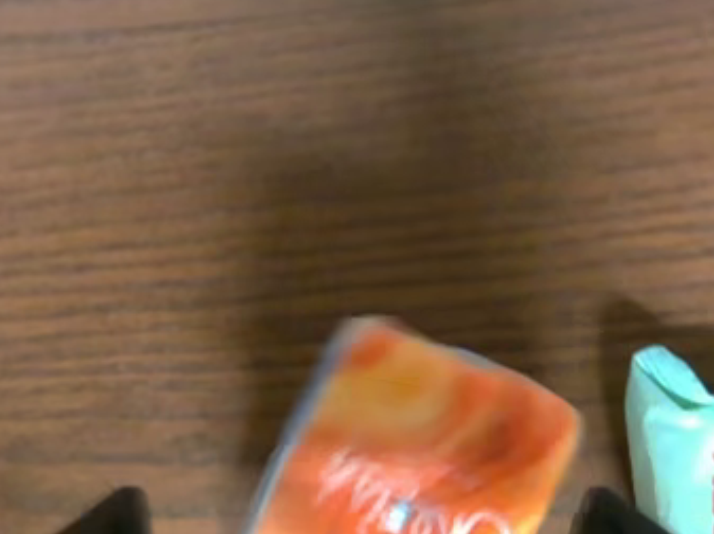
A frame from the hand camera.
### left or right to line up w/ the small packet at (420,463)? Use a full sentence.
In the photo, the small packet at (420,463) is found to the right of the gripper.

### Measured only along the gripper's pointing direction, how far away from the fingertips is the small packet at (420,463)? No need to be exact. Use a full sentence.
To be level with the small packet at (420,463), the gripper must still advance 0.03 metres.

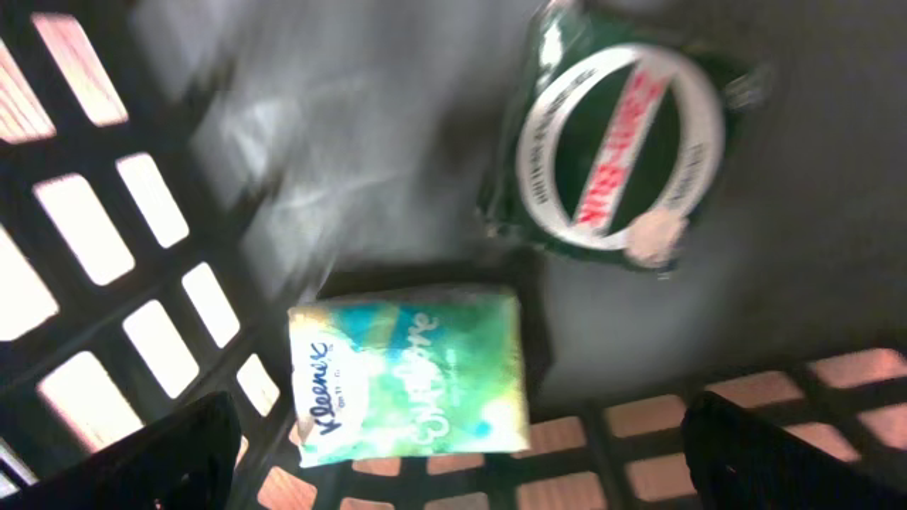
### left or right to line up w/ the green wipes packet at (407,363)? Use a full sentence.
In the photo, the green wipes packet at (407,363) is found to the left of the gripper.

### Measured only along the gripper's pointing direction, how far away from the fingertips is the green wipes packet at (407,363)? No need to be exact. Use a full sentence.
To be level with the green wipes packet at (407,363), the gripper must still advance 0.04 metres.

